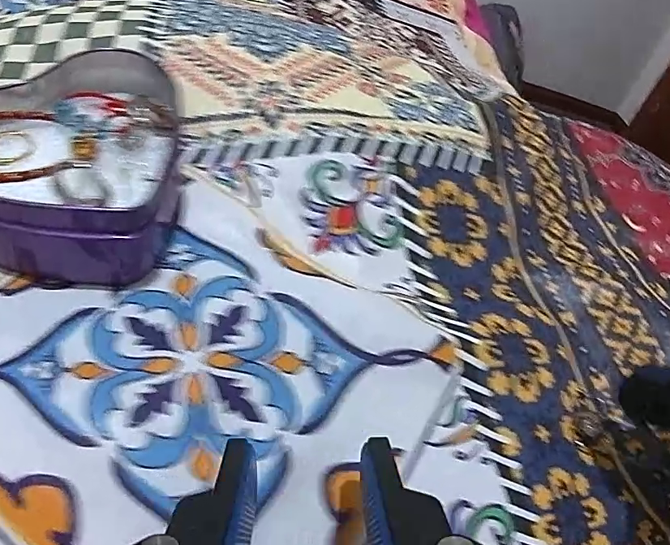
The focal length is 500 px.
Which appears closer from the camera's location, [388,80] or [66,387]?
[66,387]

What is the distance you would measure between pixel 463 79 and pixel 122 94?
464mm

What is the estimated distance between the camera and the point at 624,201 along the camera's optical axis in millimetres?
278

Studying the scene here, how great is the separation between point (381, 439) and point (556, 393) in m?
0.111

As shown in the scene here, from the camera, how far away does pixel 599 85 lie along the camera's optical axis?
72.80 inches

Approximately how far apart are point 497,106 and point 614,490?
215mm

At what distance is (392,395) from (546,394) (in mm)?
73

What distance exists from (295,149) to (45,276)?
0.117 meters

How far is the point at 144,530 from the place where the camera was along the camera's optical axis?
0.103 meters

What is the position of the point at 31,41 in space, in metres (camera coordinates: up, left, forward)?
(0.126, 0.154, 0.205)

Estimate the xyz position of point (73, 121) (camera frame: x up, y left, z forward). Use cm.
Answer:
(6.0, 9.7, 16.5)

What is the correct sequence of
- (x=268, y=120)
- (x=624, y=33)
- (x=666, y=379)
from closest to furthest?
(x=666, y=379) → (x=268, y=120) → (x=624, y=33)

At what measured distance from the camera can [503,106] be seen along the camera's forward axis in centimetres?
27.8

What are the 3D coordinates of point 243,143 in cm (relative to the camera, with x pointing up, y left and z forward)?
(5.8, 4.0, 21.4)

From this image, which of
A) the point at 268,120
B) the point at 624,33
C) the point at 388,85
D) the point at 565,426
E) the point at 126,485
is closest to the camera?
the point at 126,485

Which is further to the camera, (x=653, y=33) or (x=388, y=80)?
(x=653, y=33)

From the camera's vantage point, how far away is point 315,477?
0.133 m

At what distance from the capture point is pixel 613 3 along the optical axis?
1.507 meters

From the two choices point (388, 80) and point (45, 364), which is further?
point (388, 80)

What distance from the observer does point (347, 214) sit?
0.688 feet

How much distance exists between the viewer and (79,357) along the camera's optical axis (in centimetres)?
13.1

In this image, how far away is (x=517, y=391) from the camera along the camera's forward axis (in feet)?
0.593

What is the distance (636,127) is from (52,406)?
234.2 centimetres
